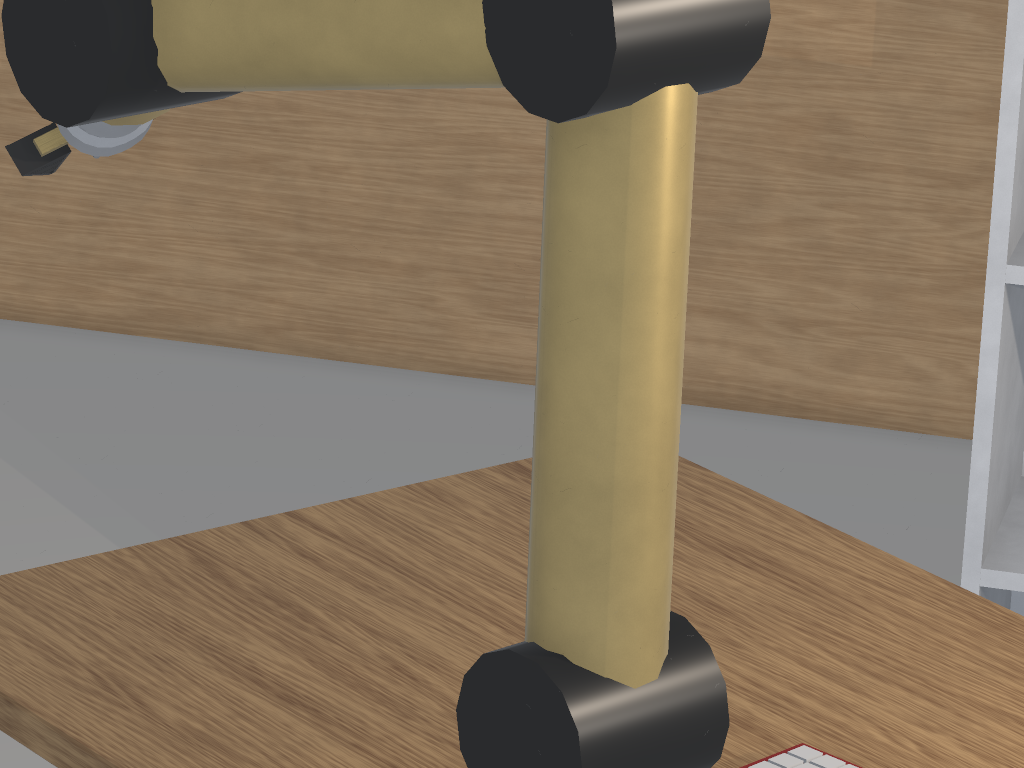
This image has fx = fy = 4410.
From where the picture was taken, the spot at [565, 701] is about 2.5 m away.
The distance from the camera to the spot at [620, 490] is 2.5 m.
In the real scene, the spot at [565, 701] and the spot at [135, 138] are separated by 0.5 m, point to point.
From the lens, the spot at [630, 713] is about 2.6 m away.
